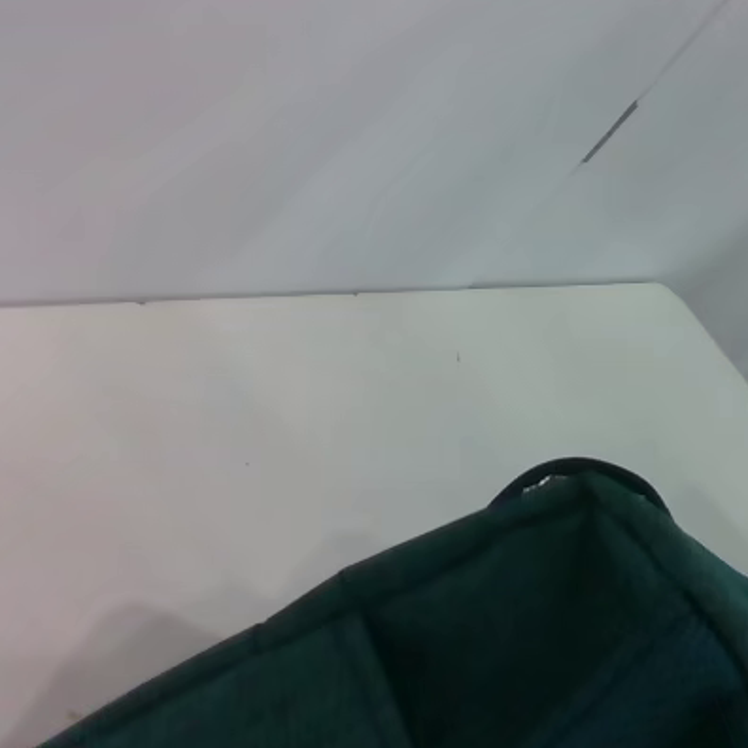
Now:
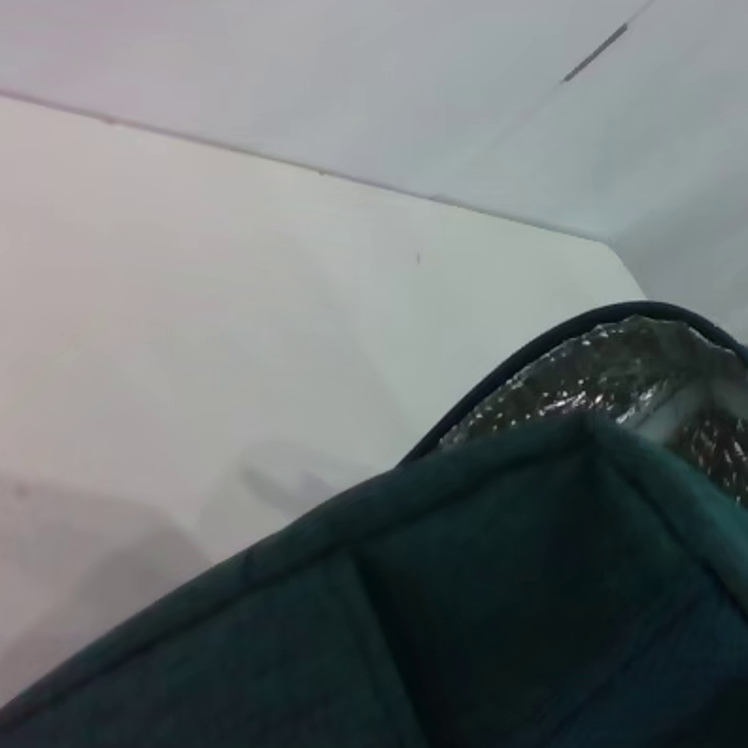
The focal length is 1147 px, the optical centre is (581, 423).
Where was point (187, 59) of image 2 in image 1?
[201, 230]
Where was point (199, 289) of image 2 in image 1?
[234, 448]
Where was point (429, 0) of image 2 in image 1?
[428, 131]
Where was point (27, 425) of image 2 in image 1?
[72, 637]
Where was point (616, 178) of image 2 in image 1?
[654, 227]
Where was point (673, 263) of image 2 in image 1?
[731, 282]
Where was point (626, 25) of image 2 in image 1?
[636, 102]
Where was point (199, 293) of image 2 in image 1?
[234, 452]
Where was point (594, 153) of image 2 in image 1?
[625, 212]
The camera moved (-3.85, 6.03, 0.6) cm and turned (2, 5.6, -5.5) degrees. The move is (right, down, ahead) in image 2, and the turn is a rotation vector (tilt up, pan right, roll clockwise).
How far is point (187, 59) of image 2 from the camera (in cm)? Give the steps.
Same point in image 1: (201, 230)
Lens distortion: small
With the camera's turn undone = (201, 230) rotated by (-2, -5.6, 5.5) degrees = (94, 222)
Disparity in y = 222 - 59 = 163 px
Pixels from centre = 222 - 423 = -201 px
Depth = (focal length * move down - pixels from centre * move ahead) / disparity = (1147 * 6.03 - (-201) * 0.6) / 163 = (6916.41 - (-120.6)) / 163 = 7037.01 / 163 = 43.2 cm
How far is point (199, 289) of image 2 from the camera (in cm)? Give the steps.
Same point in image 1: (234, 448)
Lens distortion: small
With the camera's turn undone = (234, 448) rotated by (-2, -5.6, 5.5) degrees = (104, 450)
Disparity in y = 450 - 289 = 161 px
Pixels from centre = 450 - 423 = 27 px
Depth = (focal length * move down - pixels from centre * move ahead) / disparity = (1147 * 6.03 - 27 * 0.6) / 161 = (6916.41 - 16.2) / 161 = 6900.21 / 161 = 42.9 cm
